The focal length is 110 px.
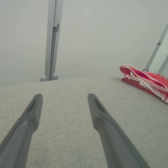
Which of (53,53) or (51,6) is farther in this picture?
(53,53)

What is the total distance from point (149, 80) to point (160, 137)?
0.225 metres

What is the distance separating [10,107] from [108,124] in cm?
19.3

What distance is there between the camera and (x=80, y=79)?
0.371m

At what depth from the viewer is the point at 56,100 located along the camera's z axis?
0.240 metres

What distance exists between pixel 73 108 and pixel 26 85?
0.480 feet

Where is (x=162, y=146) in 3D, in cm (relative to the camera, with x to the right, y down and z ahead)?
(12.3, 9.9, 19.8)

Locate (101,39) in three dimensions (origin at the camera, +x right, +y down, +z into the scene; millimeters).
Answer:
(107, -276, 735)

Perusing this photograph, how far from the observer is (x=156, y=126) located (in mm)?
240

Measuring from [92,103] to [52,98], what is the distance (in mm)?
166

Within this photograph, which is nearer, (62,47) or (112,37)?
(62,47)

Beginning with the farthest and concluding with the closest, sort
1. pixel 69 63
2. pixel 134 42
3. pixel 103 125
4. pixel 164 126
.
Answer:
pixel 134 42
pixel 69 63
pixel 164 126
pixel 103 125

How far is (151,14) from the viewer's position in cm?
85.2

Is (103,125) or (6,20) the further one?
(6,20)

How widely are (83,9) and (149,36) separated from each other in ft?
2.093

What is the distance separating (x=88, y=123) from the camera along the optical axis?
201 mm

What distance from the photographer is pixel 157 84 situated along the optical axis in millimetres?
380

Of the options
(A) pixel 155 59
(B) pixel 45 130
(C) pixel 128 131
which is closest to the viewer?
(B) pixel 45 130

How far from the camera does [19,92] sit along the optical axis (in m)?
0.245

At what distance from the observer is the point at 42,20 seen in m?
0.483

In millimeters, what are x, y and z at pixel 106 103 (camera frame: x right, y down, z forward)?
(50, 44, 269)

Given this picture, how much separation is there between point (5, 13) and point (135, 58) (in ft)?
3.071

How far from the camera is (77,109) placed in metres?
0.229
